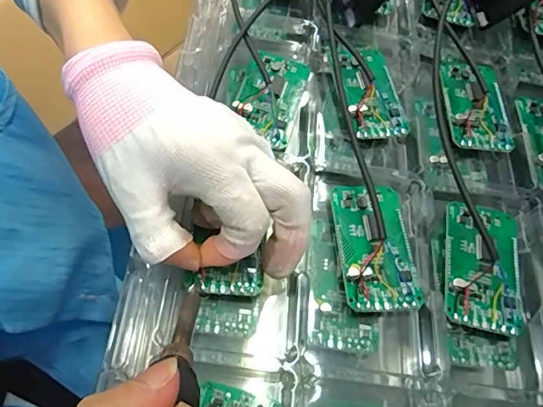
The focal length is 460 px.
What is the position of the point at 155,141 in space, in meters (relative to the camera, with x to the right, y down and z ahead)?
(-0.051, -0.027, 0.202)

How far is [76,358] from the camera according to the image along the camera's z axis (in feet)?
1.272

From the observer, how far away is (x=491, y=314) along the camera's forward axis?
0.811 feet

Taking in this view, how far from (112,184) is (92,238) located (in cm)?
13.5

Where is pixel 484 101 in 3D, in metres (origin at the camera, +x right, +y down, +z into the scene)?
(0.144, -0.069, 0.320)

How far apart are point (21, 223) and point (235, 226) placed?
0.141 m

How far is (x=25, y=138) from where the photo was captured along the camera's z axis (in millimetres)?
279

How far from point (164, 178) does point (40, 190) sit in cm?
12.6

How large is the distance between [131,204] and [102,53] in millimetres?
72

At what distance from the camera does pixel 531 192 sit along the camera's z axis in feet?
0.959

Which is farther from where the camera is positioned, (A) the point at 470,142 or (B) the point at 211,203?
(A) the point at 470,142

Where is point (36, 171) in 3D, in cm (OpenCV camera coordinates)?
(-14.8, -2.0, 28.5)

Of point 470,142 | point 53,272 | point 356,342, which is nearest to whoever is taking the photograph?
point 356,342

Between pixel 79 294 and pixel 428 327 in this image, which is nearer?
pixel 428 327

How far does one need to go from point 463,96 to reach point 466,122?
2.8 cm

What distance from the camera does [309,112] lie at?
30.8 cm

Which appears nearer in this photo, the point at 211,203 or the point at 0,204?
the point at 211,203

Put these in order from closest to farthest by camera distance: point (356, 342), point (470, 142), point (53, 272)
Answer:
point (356, 342), point (53, 272), point (470, 142)

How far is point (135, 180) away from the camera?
0.205 metres

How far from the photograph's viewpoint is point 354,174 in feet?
0.977

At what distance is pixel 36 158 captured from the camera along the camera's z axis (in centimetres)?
28.7

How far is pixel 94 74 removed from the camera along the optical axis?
0.690 feet
